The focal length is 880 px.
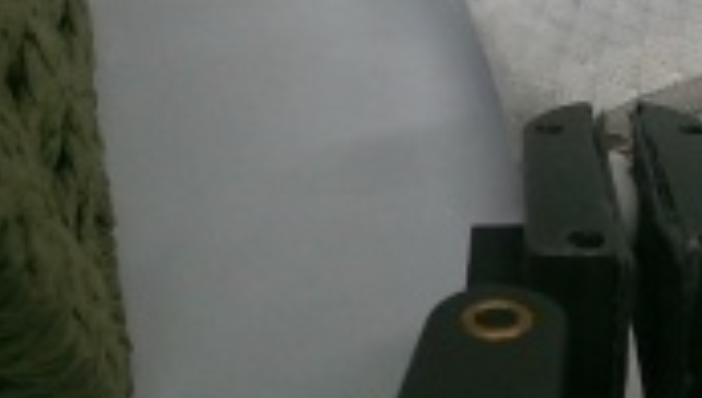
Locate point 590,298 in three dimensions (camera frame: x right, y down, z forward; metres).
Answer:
(0.022, 0.009, 0.079)

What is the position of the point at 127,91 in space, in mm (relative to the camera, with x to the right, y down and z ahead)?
(-34, -17, 145)

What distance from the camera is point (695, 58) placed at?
0.13 metres

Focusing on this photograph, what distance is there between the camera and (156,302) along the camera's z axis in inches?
5.08

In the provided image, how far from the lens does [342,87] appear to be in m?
0.15

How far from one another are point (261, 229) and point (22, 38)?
0.04m

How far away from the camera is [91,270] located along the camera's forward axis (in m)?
0.11

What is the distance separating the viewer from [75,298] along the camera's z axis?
96mm

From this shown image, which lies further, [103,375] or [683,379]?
[103,375]

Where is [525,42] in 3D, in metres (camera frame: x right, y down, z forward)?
(0.027, -0.024, 0.133)

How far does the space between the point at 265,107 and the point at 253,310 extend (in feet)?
0.11

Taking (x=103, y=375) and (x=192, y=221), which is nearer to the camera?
(x=103, y=375)

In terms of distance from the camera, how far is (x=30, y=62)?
0.10m

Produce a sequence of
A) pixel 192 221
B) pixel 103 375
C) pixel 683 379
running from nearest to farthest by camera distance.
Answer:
pixel 683 379, pixel 103 375, pixel 192 221

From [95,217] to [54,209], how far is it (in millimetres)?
24

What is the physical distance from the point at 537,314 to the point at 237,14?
0.318 ft

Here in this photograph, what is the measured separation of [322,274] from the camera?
131 millimetres

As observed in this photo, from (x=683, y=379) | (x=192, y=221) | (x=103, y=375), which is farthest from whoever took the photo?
(x=192, y=221)

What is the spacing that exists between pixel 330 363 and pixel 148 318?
2.5cm

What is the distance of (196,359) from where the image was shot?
0.12 metres

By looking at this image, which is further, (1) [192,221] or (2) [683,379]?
(1) [192,221]

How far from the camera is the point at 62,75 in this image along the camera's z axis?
4.68 inches

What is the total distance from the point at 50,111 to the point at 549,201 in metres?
0.06
